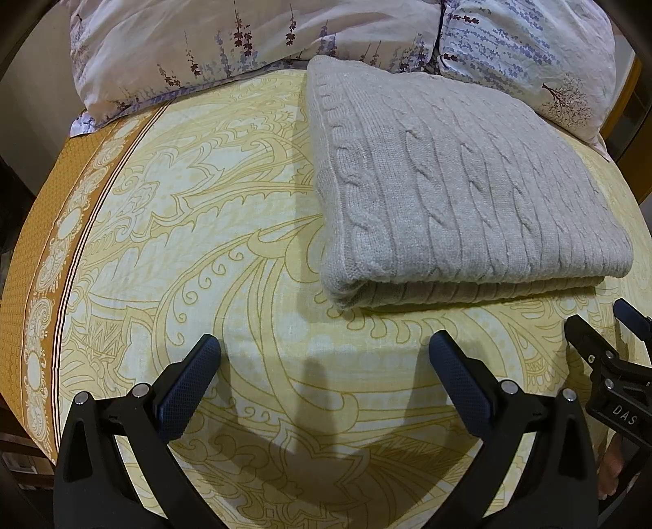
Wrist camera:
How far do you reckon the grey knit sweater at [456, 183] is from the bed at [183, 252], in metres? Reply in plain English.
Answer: The actual distance between the grey knit sweater at [456, 183] and the bed at [183, 252] is close to 0.146m.
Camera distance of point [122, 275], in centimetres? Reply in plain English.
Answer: Looking through the camera, point [122, 275] is about 12.6cm away.
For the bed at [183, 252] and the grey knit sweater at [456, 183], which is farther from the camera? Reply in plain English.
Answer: Between the bed at [183, 252] and the grey knit sweater at [456, 183], the object deeper in the scene is the bed.
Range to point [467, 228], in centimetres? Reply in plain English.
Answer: Point [467, 228] has a depth from the camera of 8.5cm.
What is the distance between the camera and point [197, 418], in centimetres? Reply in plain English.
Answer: Measured from the camera, point [197, 418] is 9.4cm away.
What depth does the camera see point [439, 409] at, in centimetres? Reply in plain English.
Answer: The distance between the lens and point [439, 409] is 9.7cm.
